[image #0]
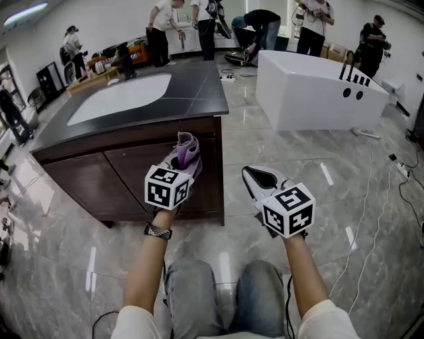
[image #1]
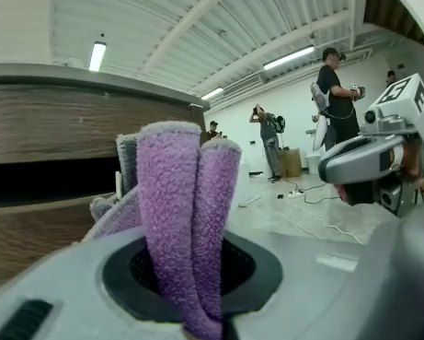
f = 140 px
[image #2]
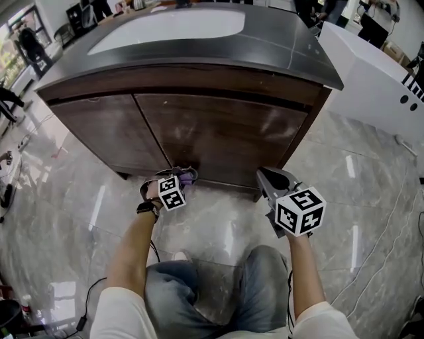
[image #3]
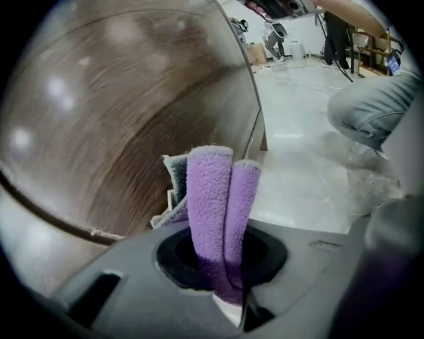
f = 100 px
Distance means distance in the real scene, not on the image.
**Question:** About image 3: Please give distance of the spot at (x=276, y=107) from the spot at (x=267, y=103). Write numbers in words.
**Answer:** eight centimetres

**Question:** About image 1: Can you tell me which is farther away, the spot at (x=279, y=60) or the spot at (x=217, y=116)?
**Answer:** the spot at (x=217, y=116)

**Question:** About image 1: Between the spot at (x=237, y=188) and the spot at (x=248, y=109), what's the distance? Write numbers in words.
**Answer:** three hundred thirty-eight centimetres

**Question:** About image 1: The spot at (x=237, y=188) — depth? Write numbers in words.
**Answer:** one hundred ninety-eight centimetres

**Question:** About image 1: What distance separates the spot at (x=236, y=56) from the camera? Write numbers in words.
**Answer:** two hundred sixty-one centimetres

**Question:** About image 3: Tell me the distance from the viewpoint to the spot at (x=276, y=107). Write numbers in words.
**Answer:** sixty-nine centimetres

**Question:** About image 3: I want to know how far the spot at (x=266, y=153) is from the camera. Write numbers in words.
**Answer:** forty-three centimetres

